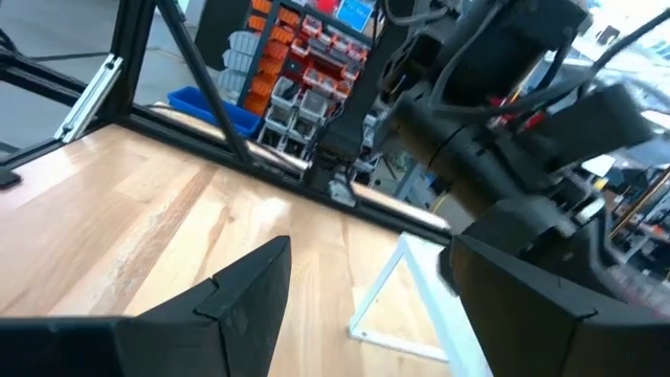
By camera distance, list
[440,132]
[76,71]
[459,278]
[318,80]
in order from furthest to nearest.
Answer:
[76,71] → [318,80] → [440,132] → [459,278]

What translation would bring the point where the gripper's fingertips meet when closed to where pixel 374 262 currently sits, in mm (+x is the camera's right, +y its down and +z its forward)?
(50, 97, 430)

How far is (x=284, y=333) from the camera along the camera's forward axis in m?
0.341

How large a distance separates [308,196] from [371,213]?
128 millimetres

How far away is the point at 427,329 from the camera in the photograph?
0.450 meters

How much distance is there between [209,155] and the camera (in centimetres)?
58.4

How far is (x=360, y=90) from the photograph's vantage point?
54.5 centimetres

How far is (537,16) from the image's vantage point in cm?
18.5

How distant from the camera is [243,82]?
243.0cm

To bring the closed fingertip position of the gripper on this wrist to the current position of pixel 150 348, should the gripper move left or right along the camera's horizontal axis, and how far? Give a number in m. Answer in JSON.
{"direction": "left", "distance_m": 0.033}

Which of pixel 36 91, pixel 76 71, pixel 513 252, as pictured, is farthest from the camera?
pixel 76 71

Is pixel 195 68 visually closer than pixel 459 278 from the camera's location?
No

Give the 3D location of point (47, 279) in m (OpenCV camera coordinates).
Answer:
(-0.242, 0.075, 0.280)

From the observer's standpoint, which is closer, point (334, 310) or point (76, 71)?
point (334, 310)

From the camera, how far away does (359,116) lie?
56.6 centimetres

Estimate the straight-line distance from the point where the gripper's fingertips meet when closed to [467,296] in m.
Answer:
0.032

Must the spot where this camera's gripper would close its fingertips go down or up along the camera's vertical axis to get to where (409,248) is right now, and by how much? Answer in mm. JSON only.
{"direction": "down", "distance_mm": 37}

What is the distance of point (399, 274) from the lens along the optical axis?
54.1 centimetres

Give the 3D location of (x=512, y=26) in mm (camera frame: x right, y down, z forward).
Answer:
(100, -93, 191)

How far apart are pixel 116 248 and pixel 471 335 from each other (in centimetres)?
33.6

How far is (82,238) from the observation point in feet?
1.084

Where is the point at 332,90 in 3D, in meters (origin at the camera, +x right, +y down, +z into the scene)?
(-0.024, -0.618, 2.108)

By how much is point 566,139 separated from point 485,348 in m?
0.156

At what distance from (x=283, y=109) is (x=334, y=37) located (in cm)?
55.0

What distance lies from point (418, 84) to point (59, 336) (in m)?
0.246

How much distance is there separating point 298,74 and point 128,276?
2.074 m

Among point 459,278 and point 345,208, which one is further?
point 345,208
